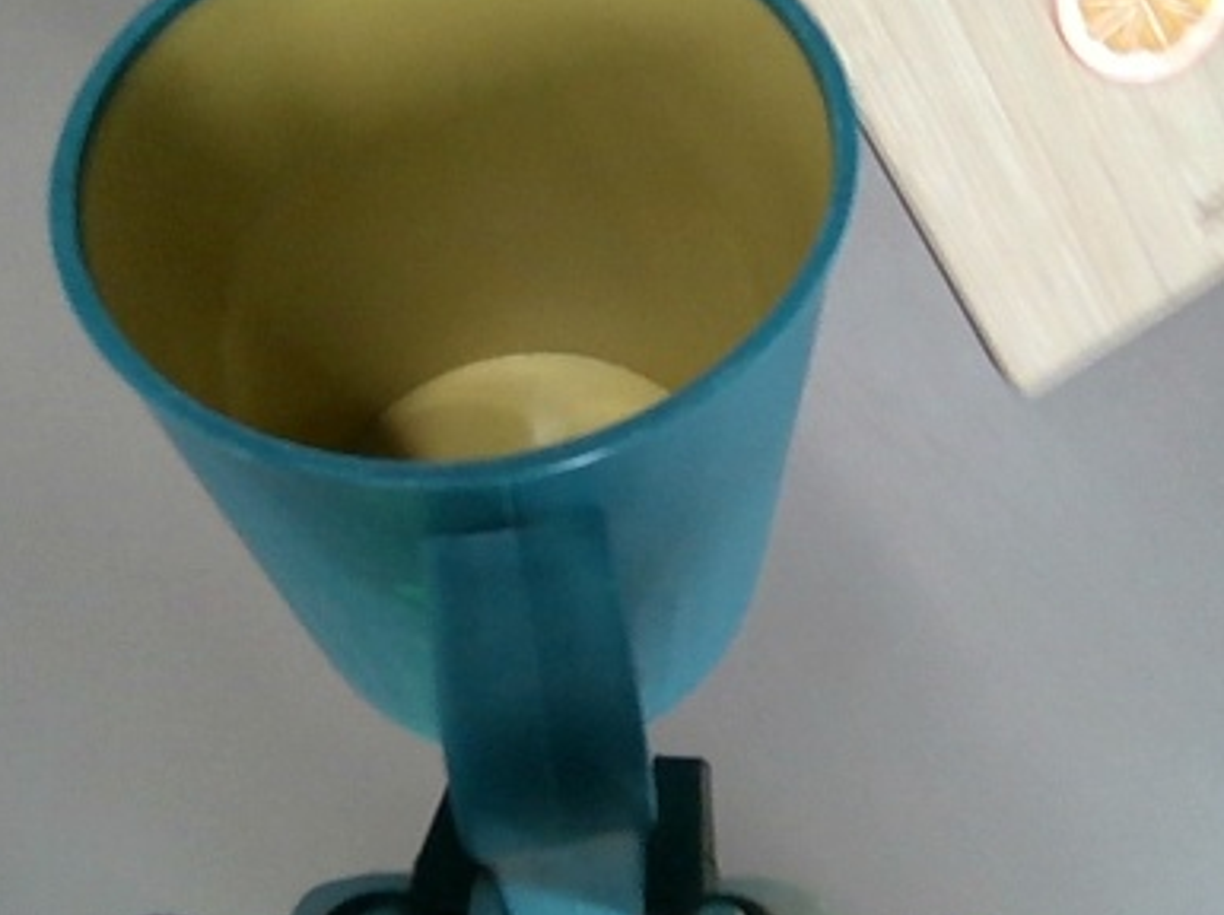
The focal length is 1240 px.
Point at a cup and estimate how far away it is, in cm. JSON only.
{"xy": [449, 198], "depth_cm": 18.3}
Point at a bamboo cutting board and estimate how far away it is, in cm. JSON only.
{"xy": [1079, 204], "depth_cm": 44.0}
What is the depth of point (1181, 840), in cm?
57.8
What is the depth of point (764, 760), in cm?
52.9
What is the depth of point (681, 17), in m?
0.148
